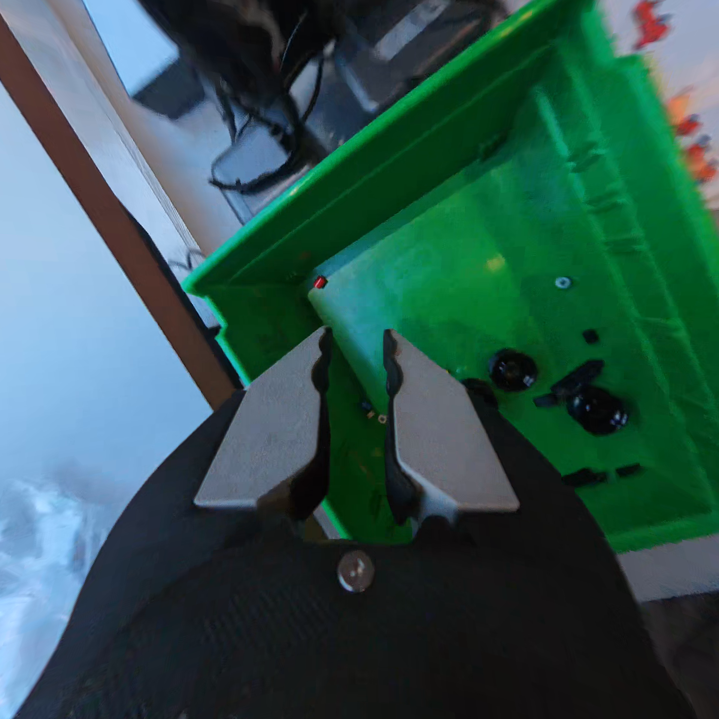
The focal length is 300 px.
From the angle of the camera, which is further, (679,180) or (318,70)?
(318,70)

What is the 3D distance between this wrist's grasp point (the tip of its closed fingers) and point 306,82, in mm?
195

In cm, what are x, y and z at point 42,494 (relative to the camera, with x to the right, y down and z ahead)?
(-26.6, 11.3, 25.3)

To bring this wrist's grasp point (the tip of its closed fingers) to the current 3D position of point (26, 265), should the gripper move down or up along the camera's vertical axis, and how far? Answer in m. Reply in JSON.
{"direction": "up", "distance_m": 0.054}

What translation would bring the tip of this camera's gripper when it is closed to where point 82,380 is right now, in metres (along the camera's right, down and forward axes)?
(-0.220, 0.031, 0.087)

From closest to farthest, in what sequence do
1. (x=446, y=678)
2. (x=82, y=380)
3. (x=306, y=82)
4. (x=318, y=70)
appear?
(x=446, y=678) < (x=318, y=70) < (x=306, y=82) < (x=82, y=380)

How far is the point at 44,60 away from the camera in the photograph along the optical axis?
0.712 metres

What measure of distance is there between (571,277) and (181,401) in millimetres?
287

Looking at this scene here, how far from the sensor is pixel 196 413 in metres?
0.219

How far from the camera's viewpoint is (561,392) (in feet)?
0.739

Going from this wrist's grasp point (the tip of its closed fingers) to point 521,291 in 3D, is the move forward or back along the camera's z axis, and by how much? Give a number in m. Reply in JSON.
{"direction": "forward", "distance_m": 0.067}

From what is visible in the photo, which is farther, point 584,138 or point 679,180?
point 584,138

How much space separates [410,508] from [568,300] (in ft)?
0.692

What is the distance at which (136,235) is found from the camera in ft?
0.734

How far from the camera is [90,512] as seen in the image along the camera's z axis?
0.257 metres

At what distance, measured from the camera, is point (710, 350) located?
133 millimetres

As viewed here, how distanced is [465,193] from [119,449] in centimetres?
33.5

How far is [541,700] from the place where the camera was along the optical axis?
0.038 m

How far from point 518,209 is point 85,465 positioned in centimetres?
40.6

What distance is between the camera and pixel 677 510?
198 mm

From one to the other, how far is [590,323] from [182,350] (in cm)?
28.9

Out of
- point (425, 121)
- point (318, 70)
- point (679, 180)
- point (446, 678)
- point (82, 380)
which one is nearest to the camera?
point (446, 678)

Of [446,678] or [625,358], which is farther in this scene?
[625,358]

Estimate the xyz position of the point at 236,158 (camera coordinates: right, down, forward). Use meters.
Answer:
(-0.067, -0.110, 0.164)

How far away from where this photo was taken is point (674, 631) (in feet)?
1.023

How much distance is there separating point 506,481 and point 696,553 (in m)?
0.327

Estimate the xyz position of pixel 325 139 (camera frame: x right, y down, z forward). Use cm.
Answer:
(-2.5, -16.1, 22.1)
